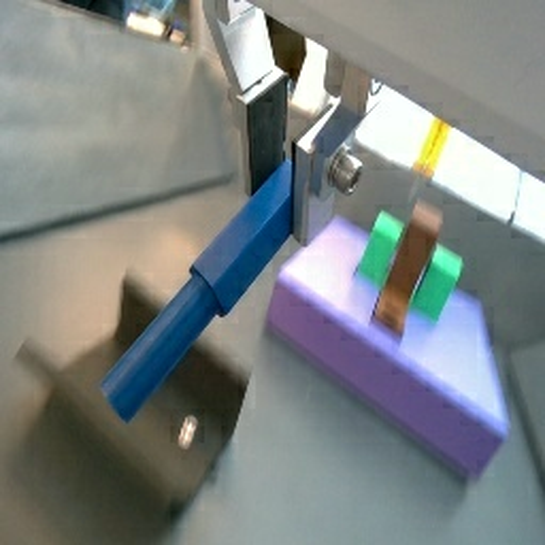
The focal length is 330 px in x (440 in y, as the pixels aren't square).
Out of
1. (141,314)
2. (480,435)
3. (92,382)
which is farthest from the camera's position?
(480,435)

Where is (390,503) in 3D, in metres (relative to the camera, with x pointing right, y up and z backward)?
(0.099, -0.139, -0.264)

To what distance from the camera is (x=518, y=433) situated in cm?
39.6

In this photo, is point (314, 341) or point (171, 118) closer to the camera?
point (314, 341)

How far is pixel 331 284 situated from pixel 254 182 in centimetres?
23.6

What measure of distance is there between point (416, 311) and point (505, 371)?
23.0 cm

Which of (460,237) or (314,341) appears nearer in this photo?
(314,341)

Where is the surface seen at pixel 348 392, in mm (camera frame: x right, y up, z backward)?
(84, -93, -340)

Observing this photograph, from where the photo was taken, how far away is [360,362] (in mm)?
325

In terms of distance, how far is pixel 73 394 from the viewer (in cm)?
19.6

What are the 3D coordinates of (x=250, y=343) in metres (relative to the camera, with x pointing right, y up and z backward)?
(-0.017, -0.055, -0.343)

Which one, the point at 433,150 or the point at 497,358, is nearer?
the point at 497,358

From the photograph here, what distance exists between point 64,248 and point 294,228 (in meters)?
0.302

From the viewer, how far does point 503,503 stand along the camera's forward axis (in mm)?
307

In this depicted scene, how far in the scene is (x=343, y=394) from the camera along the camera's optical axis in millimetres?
336

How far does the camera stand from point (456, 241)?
1.796ft

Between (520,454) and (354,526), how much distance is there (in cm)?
25.3

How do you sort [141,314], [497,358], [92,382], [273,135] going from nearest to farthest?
[273,135] → [92,382] → [141,314] → [497,358]

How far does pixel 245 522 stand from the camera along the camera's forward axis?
21.6 cm

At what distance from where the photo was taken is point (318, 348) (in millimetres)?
342

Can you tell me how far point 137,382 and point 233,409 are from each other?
128mm

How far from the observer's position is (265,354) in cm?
33.9

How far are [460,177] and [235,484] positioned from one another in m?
0.603
